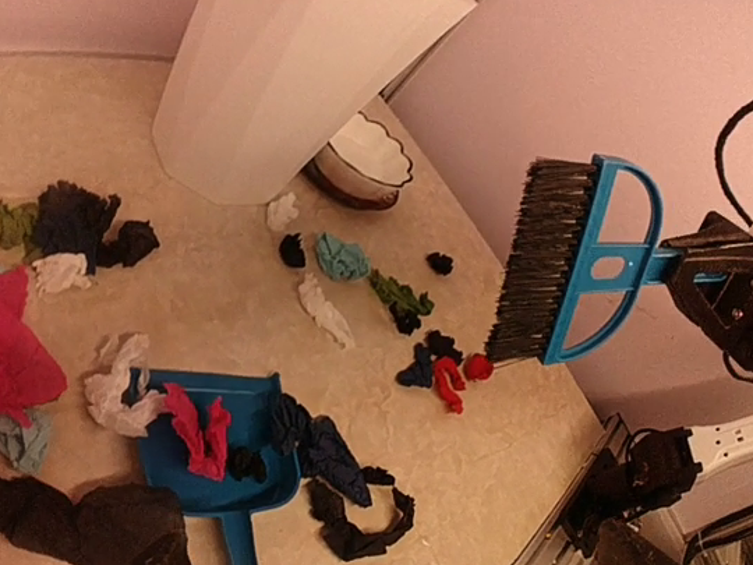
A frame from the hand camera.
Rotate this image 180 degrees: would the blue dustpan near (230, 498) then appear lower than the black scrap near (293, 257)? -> no
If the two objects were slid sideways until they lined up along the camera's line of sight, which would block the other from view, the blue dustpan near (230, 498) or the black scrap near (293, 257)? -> the blue dustpan
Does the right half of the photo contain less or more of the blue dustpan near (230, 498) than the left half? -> less
